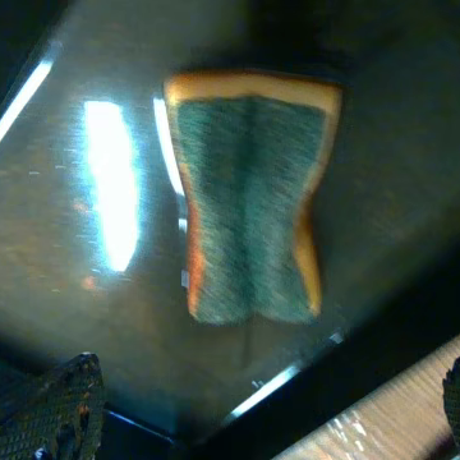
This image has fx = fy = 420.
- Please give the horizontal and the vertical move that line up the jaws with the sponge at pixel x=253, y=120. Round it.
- Left by 1 centimetre, then up by 5 centimetres.
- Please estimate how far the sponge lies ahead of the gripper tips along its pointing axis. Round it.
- ~6 centimetres.
